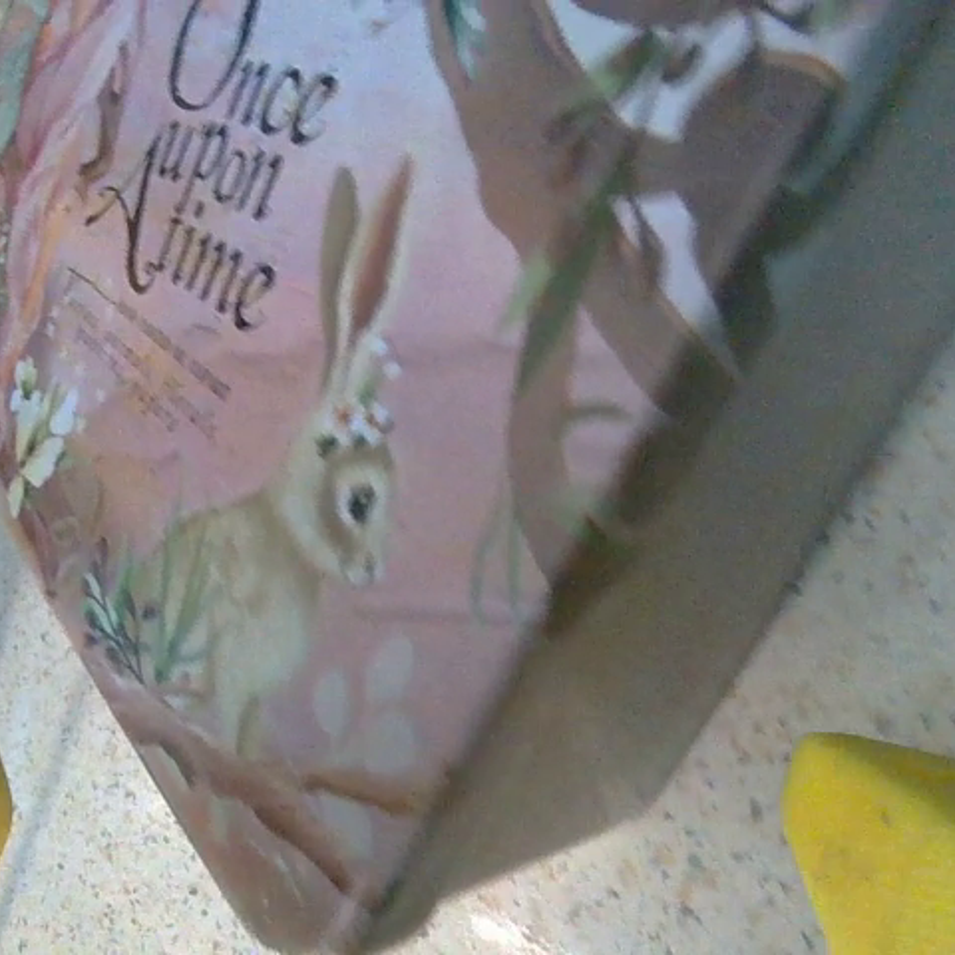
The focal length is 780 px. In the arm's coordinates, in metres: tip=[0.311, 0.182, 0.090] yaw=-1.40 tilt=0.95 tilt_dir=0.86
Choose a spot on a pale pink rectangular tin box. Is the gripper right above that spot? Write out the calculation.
Pale pink rectangular tin box: pixel (335, 327)
Spot straight below the gripper: (392, 774)
Gap right in the picture ≈ -0.003 m
Gap up in the picture ≈ 0.057 m
Picture right, in the arm's axes = (cos(yaw), sin(yaw)) = (cos(-1.40), sin(-1.40)) = (0.170, -0.985)
Picture up, in the arm's axes = (-sin(yaw), cos(yaw)) = (0.985, 0.170)
Move = gap right × picture right + gap up × picture up = -0.003 × (0.170, -0.985) + 0.057 × (0.985, 0.170) = (0.056, 0.013) m
New position = tip + move = (0.311, 0.182) + (0.056, 0.013) = (0.367, 0.195) m
Length of the move = √(0.056² + 0.013²) = 0.057 m
Lined up (within 0.02 m)? 0.057 ≥ 0.02, so no
